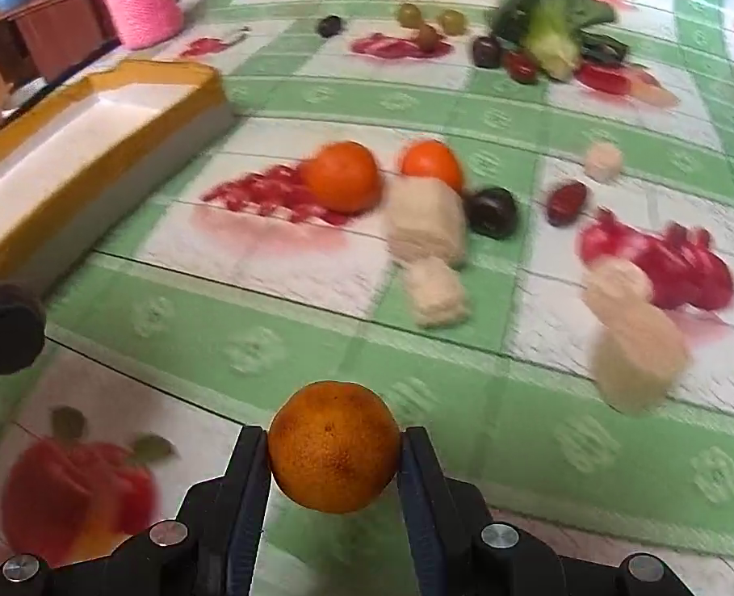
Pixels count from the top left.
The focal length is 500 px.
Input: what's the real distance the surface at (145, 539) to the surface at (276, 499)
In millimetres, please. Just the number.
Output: 91
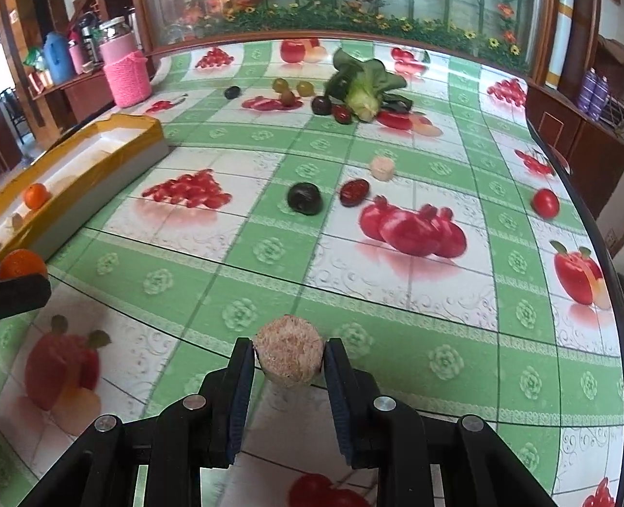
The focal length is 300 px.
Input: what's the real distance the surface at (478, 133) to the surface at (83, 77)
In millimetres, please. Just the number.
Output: 1718
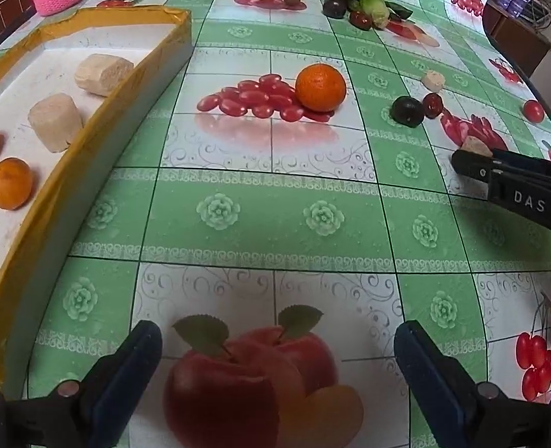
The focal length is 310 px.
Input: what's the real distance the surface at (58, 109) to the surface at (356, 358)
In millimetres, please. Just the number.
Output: 223
